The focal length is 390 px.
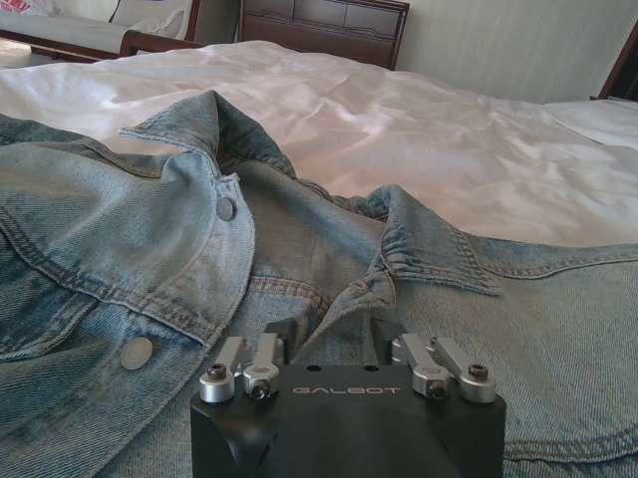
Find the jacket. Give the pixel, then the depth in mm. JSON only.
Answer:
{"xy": [151, 249], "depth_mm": 258}

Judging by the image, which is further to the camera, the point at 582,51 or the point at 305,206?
the point at 582,51

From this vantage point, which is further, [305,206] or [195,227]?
[305,206]

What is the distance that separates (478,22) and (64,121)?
10.566 feet

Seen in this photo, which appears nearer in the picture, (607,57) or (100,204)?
(100,204)

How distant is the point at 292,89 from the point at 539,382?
660 millimetres

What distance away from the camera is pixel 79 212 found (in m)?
0.249

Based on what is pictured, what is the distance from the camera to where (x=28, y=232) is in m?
0.228

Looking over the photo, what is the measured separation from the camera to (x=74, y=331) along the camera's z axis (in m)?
0.202

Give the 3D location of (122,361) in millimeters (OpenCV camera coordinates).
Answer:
(-94, 59, 190)

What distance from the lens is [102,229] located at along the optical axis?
0.250 meters

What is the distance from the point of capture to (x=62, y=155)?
273mm

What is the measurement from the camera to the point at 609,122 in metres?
0.915

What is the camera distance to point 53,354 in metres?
0.186

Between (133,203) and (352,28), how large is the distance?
278.2cm

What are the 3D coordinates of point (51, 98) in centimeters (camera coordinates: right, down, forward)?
(-34.1, -18.7, 50.1)

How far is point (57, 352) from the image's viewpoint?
0.192 meters

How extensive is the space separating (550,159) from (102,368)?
2.235 ft
